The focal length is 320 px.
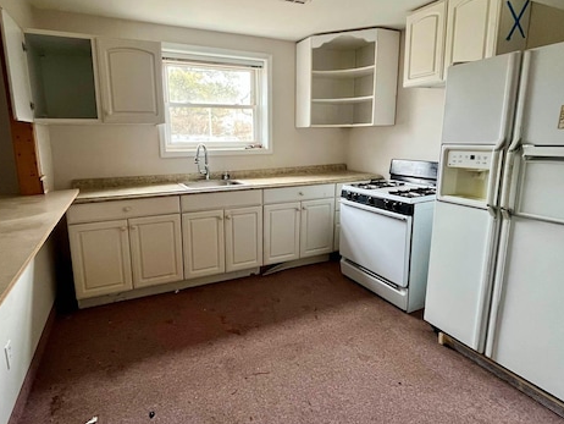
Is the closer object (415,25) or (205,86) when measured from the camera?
(415,25)

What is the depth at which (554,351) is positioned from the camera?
172 centimetres

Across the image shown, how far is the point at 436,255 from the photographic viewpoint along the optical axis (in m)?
2.22

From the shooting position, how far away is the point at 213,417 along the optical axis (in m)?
1.62

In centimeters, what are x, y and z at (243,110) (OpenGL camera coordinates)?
(-43, 110, -340)

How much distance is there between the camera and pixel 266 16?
8.66 ft

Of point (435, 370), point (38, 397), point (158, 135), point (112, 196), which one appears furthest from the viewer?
point (158, 135)

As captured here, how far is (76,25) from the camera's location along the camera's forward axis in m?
2.43

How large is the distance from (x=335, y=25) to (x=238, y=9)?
97 centimetres

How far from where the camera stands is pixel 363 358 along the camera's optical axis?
2084 mm

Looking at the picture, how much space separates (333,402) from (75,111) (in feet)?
9.13

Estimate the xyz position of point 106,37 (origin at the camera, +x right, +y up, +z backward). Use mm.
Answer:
(-1304, 1297, -2219)

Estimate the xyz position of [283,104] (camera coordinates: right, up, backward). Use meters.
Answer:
(0.00, 1.20, -3.53)

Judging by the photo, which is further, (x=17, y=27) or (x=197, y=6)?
(x=197, y=6)

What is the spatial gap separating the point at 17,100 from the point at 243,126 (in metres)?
2.10

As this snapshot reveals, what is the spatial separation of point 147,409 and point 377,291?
1933 millimetres

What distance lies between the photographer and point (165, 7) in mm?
2366

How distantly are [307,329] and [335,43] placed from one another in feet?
9.37

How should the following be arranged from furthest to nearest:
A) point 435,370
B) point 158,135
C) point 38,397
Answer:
1. point 158,135
2. point 435,370
3. point 38,397

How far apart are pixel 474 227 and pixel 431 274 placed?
1.50 ft

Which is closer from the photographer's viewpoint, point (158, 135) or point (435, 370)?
point (435, 370)

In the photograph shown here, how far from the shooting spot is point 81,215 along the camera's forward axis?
7.50 ft

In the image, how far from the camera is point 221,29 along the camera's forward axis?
2952 mm
